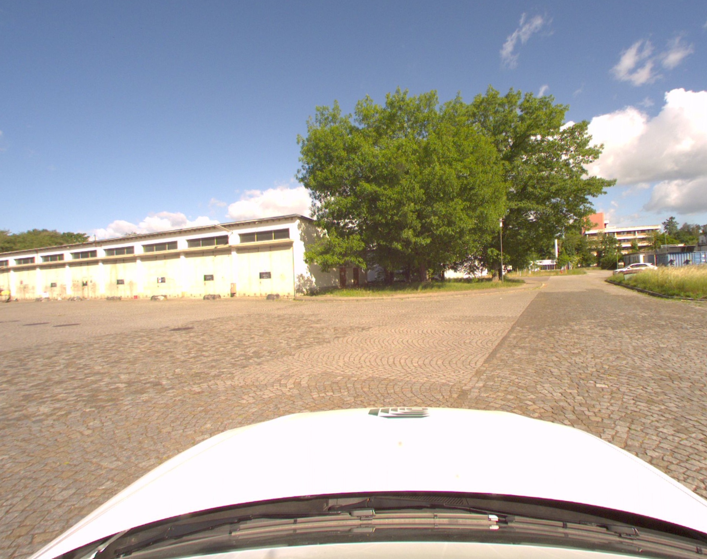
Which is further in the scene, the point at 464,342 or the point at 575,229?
the point at 575,229

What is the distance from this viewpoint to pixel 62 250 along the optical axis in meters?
41.7

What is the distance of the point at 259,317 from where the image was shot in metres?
14.5

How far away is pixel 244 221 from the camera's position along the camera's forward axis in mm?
28049

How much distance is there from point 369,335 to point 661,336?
6315mm

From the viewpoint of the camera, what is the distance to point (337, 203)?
22378mm

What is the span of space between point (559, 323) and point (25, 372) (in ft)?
36.7

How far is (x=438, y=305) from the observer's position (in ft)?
51.9

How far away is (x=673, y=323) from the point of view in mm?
8288

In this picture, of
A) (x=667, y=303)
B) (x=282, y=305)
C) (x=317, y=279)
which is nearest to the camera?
(x=667, y=303)

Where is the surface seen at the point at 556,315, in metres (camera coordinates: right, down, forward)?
(6.27, 1.08, 10.59)

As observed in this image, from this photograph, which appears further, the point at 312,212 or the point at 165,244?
the point at 165,244

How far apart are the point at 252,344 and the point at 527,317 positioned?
7.81 metres

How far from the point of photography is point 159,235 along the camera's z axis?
33192 millimetres

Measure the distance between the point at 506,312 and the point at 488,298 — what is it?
6665 millimetres

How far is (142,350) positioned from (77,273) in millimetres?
39520

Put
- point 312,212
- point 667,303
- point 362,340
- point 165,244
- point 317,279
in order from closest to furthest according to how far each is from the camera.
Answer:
point 362,340, point 667,303, point 312,212, point 317,279, point 165,244

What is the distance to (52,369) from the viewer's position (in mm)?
7211

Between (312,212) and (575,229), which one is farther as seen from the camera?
(575,229)

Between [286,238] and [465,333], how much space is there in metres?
20.0

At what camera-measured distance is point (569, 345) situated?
642cm

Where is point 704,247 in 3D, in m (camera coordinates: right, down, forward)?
(46.98, -4.11, 43.63)

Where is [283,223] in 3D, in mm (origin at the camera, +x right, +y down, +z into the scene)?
(-4808, -3955, 26453)
